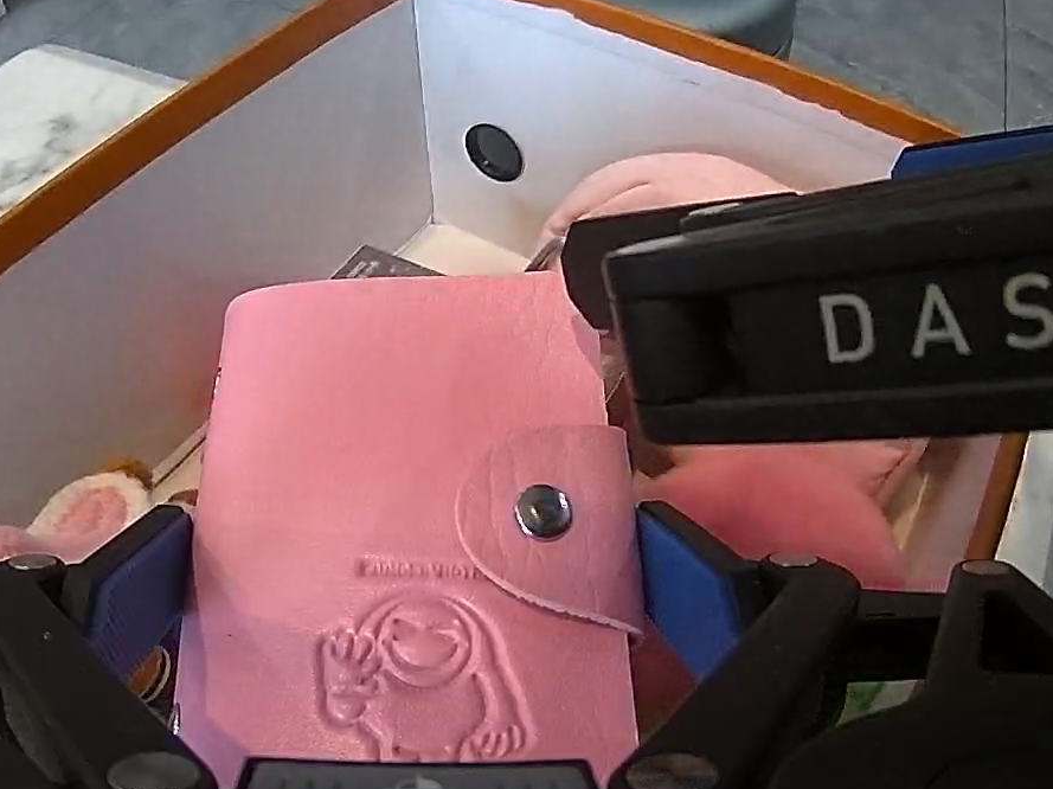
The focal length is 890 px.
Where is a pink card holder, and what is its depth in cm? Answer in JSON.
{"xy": [400, 594], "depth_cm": 12.8}
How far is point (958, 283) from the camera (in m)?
0.063
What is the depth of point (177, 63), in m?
1.258
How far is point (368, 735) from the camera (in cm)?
11.7
